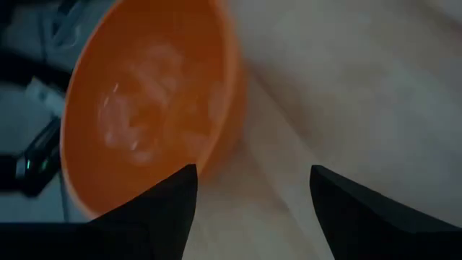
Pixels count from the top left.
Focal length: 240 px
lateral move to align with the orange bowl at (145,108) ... 10.1 cm left.
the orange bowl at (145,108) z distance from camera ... 24.0 cm.
